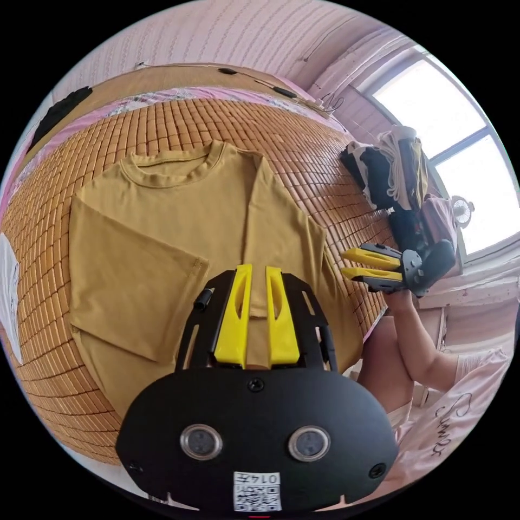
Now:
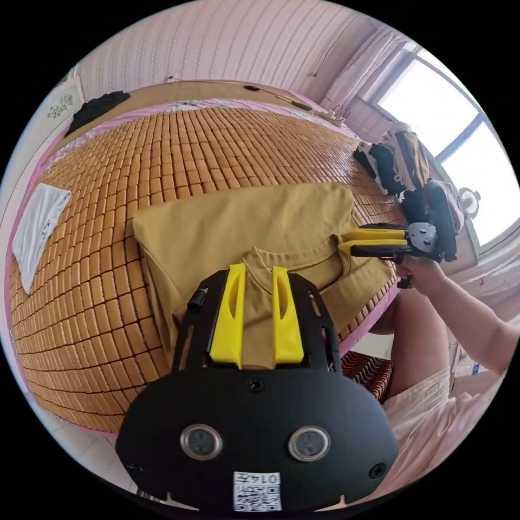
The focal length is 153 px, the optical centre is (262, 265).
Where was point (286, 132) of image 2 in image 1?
[253, 132]
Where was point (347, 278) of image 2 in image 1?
hidden
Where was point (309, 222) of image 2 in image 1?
[261, 299]
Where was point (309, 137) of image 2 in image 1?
[285, 135]
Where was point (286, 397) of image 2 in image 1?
on the gripper
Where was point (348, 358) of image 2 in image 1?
hidden
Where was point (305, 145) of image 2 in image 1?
[277, 151]
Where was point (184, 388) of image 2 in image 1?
on the gripper
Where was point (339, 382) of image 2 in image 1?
on the gripper
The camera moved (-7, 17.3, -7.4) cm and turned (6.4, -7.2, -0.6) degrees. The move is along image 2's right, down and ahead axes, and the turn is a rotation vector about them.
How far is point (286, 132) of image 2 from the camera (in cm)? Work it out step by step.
Match in image 1: (253, 132)
Lens distortion: too large to triangulate
Depth: about 46.2 cm
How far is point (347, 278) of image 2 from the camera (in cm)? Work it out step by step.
Match in image 1: hidden, so can't triangulate
Depth: about 28.9 cm
